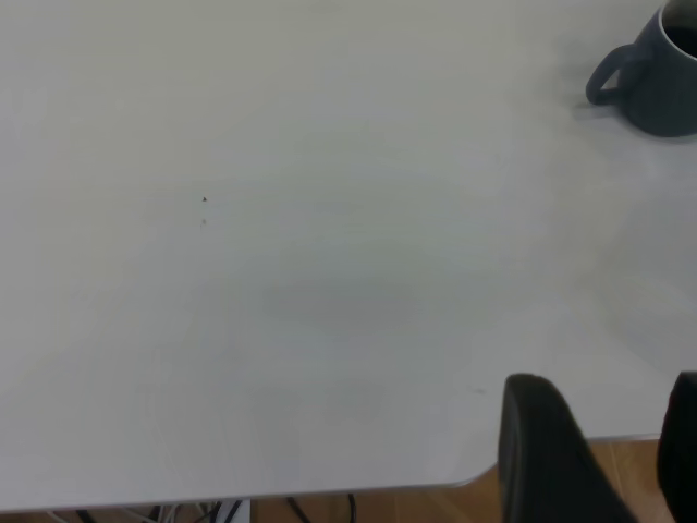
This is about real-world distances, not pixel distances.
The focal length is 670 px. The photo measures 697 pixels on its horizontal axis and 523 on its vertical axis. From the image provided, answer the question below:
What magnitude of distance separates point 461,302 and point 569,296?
0.08 metres

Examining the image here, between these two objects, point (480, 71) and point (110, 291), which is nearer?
point (110, 291)

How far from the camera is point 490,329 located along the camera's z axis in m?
0.50

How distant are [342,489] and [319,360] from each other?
0.09 m

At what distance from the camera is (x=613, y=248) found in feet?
1.73

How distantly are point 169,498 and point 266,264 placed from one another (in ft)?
0.60

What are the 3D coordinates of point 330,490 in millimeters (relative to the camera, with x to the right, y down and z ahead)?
(-17, 148, 449)

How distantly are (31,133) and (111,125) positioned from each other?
0.07 metres

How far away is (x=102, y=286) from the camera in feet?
1.69

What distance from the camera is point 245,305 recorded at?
507 millimetres

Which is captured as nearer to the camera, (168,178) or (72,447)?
(72,447)

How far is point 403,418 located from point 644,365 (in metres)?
0.18

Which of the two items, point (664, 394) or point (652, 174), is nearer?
point (664, 394)

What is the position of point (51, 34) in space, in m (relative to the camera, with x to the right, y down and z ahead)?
(-0.282, -0.218, 0.625)

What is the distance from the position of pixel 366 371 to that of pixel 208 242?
16.4 centimetres

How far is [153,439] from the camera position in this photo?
1.521 feet

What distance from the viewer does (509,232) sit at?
53.4cm

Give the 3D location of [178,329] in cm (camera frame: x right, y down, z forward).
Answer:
(-13.2, 4.5, 49.9)

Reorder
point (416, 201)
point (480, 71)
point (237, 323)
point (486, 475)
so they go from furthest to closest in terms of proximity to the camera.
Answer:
point (480, 71) > point (416, 201) > point (237, 323) > point (486, 475)

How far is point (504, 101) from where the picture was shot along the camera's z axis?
23.26 inches

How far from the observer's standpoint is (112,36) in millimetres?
624

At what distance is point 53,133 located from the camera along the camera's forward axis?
57.6 cm

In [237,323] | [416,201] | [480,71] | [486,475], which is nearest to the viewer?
[486,475]
